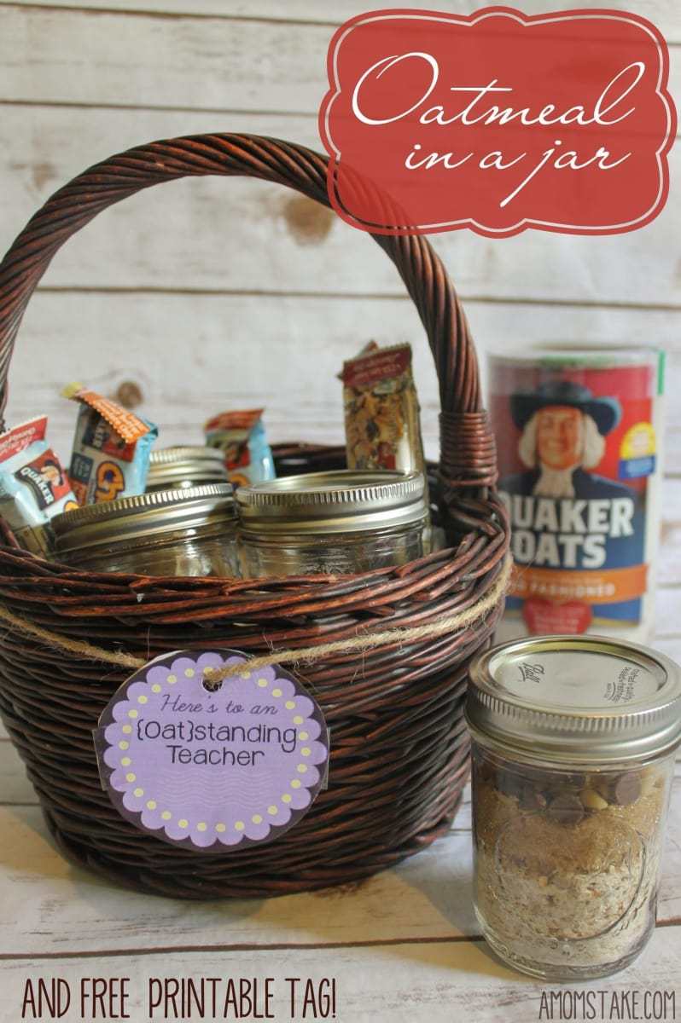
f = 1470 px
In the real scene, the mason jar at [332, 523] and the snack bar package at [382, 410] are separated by 0.113 m, point to point.
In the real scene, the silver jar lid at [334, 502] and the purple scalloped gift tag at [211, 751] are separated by 0.099 m, point to point.
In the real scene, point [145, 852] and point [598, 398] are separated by 0.307 m, point to point.
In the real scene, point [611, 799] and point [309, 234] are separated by 0.433 m, point to point.
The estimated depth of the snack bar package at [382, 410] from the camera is 0.633 m.
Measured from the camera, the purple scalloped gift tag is 0.512 m away.
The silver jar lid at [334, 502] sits 0.531 m from the camera.
